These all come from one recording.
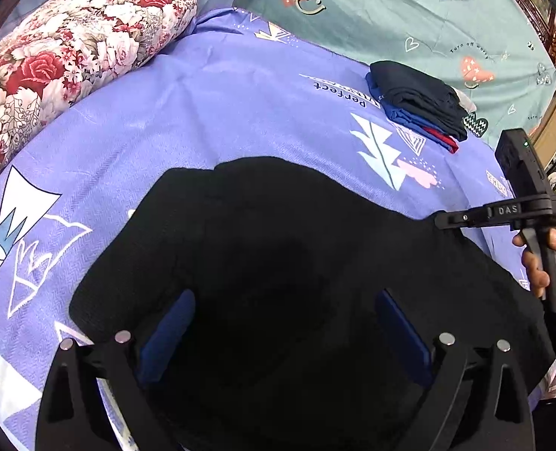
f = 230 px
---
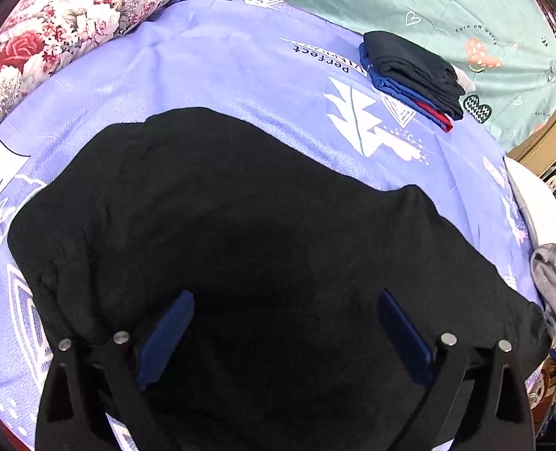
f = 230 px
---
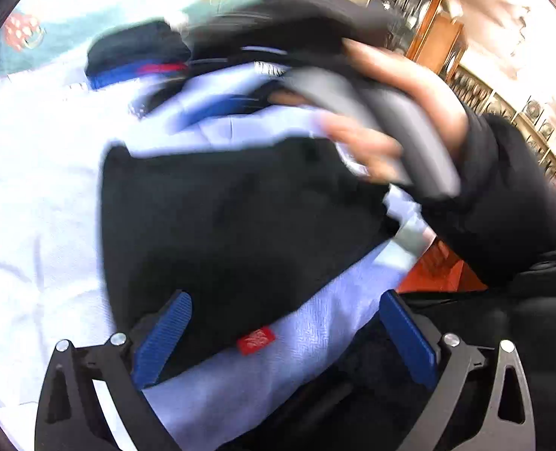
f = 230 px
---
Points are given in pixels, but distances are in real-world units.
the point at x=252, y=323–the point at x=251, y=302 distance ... 16 millimeters.
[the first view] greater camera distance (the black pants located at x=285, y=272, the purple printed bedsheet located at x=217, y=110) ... The purple printed bedsheet.
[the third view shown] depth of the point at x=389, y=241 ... 220 millimeters.
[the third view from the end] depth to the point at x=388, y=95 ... 352 millimeters.
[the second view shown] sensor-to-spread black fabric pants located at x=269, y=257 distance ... 131 millimeters.
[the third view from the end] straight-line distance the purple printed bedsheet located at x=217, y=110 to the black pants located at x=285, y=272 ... 211 millimeters.
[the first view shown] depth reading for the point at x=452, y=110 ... 342 millimeters.
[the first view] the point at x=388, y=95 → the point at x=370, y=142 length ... 152 millimeters.
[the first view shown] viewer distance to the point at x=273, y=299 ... 129 millimeters.
